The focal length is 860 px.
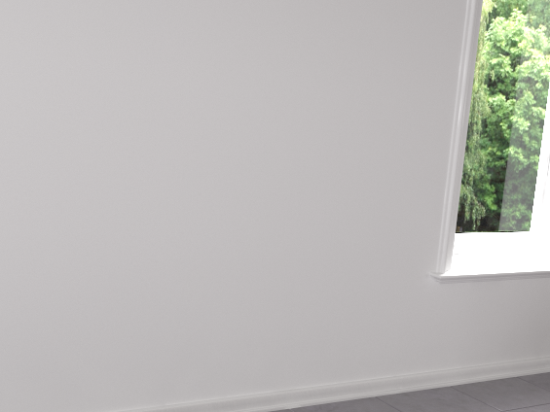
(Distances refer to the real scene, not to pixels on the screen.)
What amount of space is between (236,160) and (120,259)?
399 millimetres

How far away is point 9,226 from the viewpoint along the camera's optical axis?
1984 mm

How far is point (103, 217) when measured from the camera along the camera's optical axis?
6.88ft

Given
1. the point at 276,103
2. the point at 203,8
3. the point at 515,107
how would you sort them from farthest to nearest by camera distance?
the point at 515,107, the point at 276,103, the point at 203,8

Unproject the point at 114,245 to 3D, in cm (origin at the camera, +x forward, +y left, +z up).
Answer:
(212, 40, -10)

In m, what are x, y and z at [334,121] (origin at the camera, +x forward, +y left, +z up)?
(2.40, -0.16, 0.23)

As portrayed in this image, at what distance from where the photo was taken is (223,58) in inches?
86.6

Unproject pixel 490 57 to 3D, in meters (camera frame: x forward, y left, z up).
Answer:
(3.03, -0.75, 0.52)

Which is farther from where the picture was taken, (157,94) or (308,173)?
(308,173)

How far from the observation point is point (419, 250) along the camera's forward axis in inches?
104

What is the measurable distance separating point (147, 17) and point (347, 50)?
0.59 metres

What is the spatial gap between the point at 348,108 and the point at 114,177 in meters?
0.71

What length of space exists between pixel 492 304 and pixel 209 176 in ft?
3.76

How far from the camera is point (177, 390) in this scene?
228cm

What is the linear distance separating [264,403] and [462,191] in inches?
44.4

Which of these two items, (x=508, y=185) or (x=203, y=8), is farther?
(x=508, y=185)

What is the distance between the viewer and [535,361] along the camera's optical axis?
9.77 feet

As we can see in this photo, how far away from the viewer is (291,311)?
2.43 meters

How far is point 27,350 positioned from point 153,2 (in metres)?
0.88

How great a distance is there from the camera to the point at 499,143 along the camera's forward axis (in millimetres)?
3116

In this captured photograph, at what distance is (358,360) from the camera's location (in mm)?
2581

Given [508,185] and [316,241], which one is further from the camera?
[508,185]

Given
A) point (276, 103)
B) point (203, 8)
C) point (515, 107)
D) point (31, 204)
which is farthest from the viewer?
point (515, 107)
